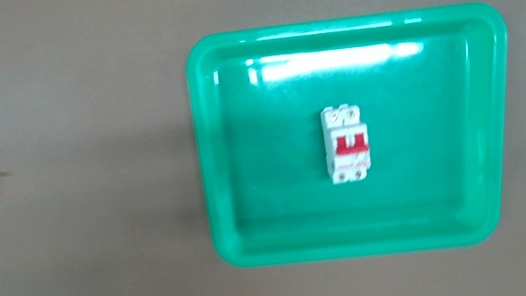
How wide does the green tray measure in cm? 33.8 cm
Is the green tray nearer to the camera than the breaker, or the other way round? the breaker
